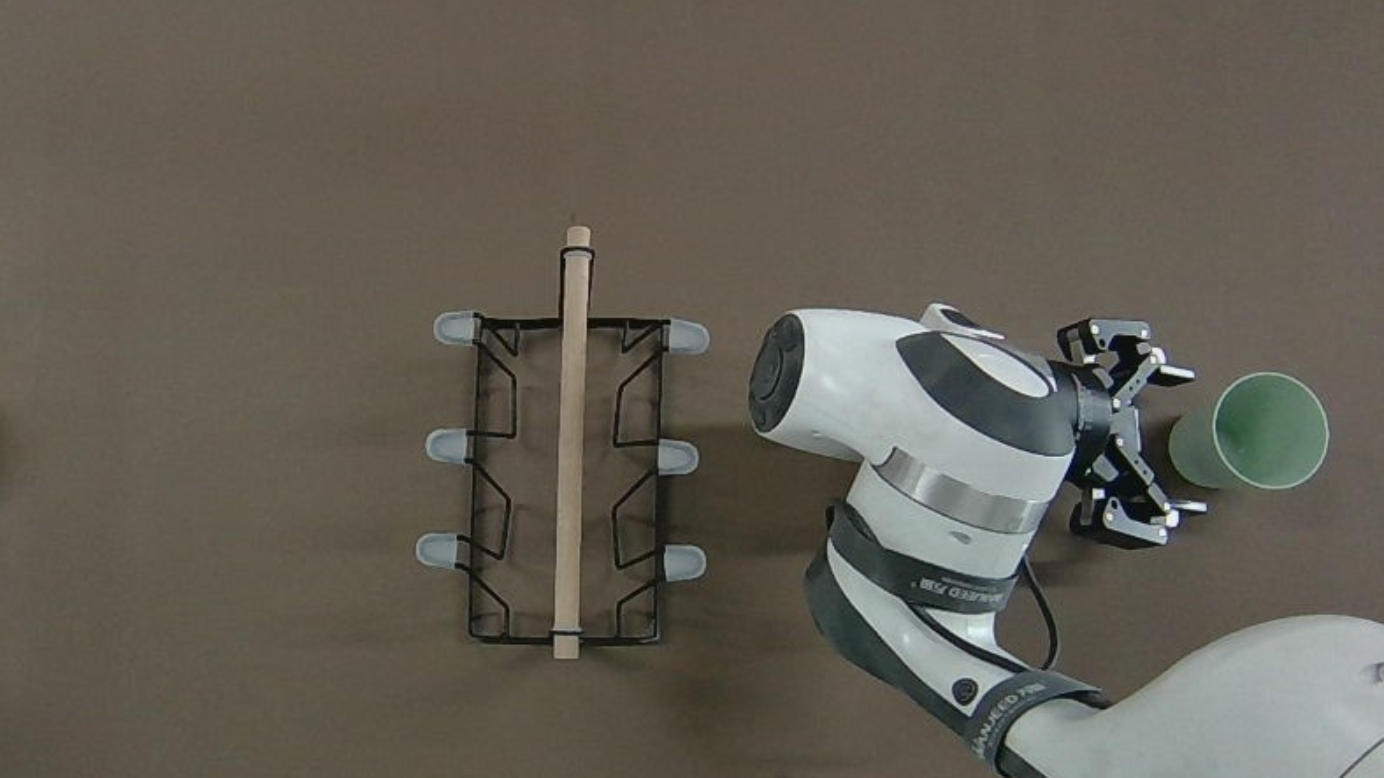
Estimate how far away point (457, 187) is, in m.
0.884
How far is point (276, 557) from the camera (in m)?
0.851
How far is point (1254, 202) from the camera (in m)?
0.878
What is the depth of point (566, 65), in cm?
89.1
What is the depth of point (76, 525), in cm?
85.0
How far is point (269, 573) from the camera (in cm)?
85.0
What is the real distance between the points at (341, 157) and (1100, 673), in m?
0.657
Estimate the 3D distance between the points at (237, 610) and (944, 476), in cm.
49.4
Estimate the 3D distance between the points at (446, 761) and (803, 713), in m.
0.251
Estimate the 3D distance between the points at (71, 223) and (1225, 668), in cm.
78.3
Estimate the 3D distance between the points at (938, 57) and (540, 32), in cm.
29.7
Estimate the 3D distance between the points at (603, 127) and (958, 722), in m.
0.506
